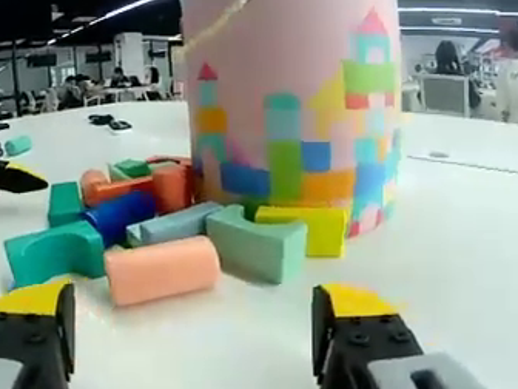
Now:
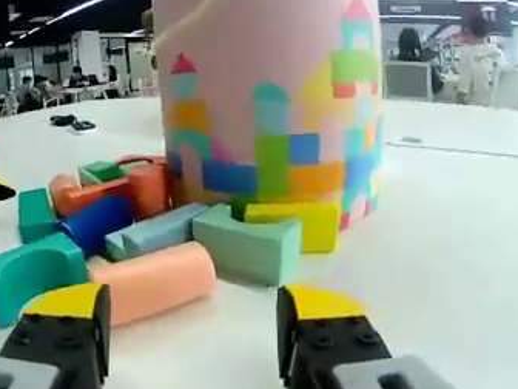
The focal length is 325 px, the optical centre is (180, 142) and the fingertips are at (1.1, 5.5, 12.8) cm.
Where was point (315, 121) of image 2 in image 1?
[327, 130]
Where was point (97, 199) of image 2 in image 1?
[123, 193]
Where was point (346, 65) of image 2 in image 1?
[359, 77]
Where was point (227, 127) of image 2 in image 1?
[243, 132]
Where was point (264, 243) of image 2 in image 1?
[268, 242]
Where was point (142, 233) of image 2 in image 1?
[159, 226]
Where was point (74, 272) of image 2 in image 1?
[93, 255]
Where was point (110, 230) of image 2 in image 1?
[131, 222]
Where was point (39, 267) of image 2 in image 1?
[61, 249]
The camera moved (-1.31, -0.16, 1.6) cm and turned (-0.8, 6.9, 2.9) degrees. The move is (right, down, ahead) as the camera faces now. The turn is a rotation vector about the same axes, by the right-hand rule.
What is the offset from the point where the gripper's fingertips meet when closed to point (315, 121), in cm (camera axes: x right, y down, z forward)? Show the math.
Match in image 1: (327, 130)
Lens distortion: too large to triangulate
Estimated depth ≈ 18.5 cm
Right of the camera ≈ 8.2 cm
Down from the camera ≈ -1.3 cm
Offset = (right, down, depth) - fingertips = (8.2, -1.3, 18.5) - (1.1, 5.5, 12.8) = (7.1, -6.8, 5.7) cm
Is that point where the fingertips would close? no
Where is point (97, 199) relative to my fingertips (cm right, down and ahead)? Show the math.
Match in image 1: (123, 193)
Lens distortion: too large to triangulate
Estimated depth ≈ 25.4 cm
Right of the camera ≈ -6.7 cm
Down from the camera ≈ 4.6 cm
Offset = (right, down, depth) - fingertips = (-6.7, 4.6, 25.4) - (1.1, 5.5, 12.8) = (-7.8, -0.9, 12.6) cm
Is that point where the fingertips would close? no
